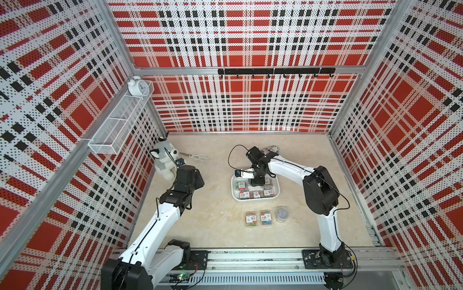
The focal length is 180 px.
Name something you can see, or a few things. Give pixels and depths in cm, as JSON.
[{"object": "aluminium base rail", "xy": [233, 259], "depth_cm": 76.1}, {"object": "white alarm clock", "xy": [136, 86], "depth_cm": 81.0}, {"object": "white wire mesh shelf", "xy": [110, 138], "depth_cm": 69.6}]
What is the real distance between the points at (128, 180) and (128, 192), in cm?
5.9
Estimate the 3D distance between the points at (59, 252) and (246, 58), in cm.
103.2
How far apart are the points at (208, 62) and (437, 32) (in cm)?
88.9
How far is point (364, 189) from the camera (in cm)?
97.3
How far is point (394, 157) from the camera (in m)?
0.77
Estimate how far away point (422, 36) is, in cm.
65.0
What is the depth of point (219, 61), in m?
0.90
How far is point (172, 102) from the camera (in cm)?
108.8
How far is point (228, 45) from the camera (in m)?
0.83
